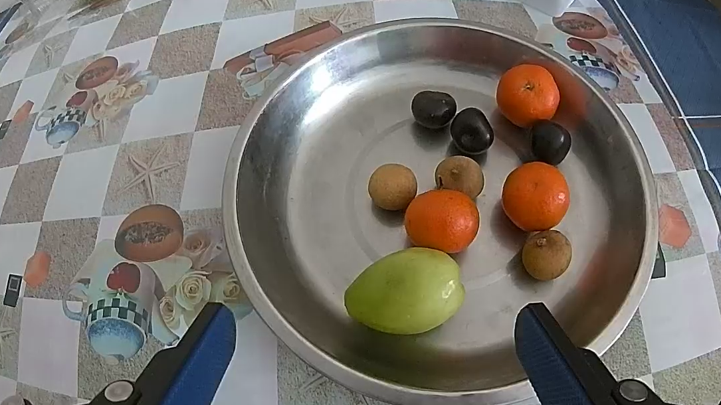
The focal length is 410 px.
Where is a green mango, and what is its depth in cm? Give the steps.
Position in the image: (409, 292)
Endpoints: (347, 310), (459, 277)
Apparent span = sqrt((459 - 347)^2 + (310 - 277)^2) = 117 px
Physical span ≈ 5.3 cm
Distance from the camera = focal length * physical span / apparent span = 410 * 5.3 / 117 = 18.6 cm
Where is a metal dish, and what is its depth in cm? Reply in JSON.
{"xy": [302, 223], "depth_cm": 22.4}
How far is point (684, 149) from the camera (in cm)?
23.5
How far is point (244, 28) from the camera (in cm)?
31.3
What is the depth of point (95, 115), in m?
0.28
